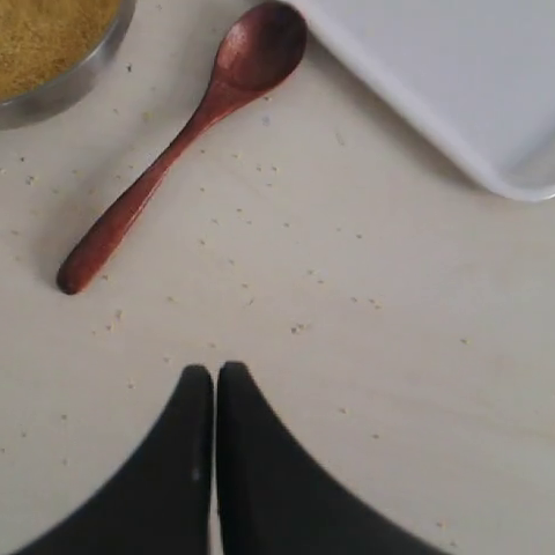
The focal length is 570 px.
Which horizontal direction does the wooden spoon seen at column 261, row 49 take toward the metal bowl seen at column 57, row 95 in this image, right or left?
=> Left
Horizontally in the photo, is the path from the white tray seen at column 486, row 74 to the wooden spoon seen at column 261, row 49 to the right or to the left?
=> Left
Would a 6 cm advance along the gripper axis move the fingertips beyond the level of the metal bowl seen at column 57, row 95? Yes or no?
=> No
